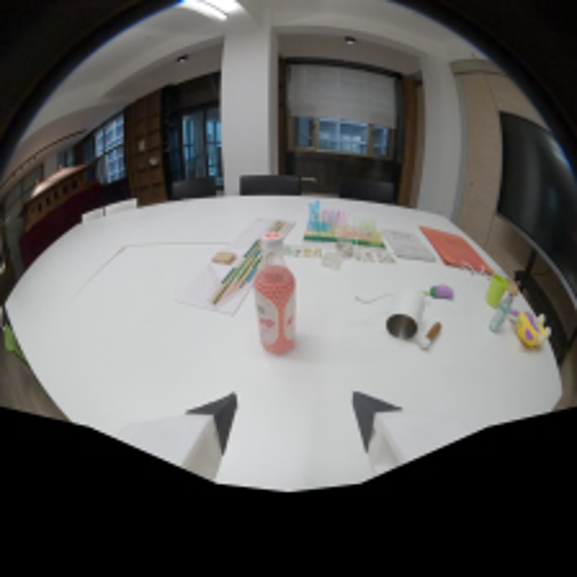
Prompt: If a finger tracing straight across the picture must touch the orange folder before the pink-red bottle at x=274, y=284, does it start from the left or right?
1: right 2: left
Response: 1: right

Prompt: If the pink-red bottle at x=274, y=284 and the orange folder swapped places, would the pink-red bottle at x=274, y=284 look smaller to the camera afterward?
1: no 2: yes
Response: 2: yes

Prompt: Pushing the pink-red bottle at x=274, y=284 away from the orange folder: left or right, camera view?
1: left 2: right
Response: 1: left

